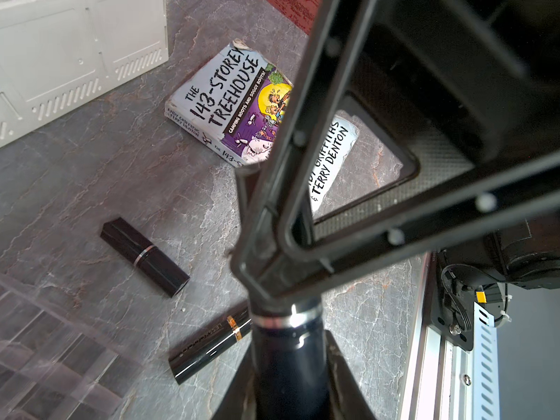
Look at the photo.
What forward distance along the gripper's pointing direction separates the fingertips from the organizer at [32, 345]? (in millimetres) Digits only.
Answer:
39
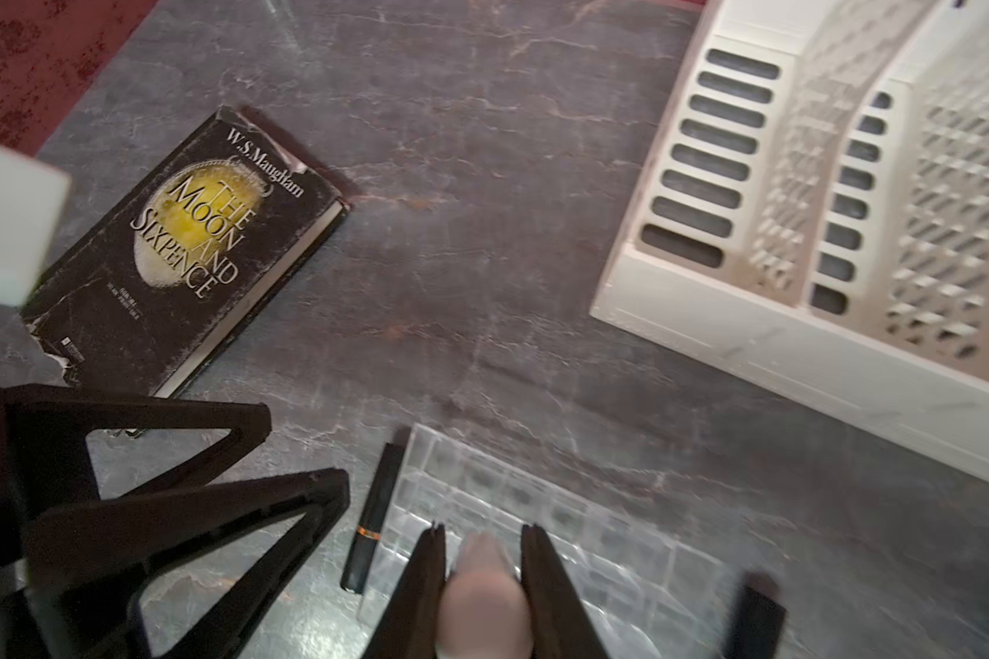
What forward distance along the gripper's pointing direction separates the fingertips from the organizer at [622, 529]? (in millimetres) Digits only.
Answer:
99
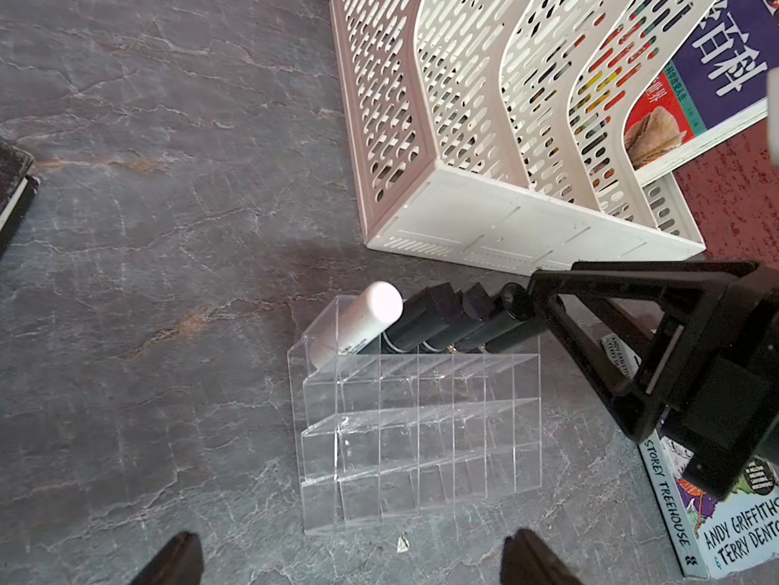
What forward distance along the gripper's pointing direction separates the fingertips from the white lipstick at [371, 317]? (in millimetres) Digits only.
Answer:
106
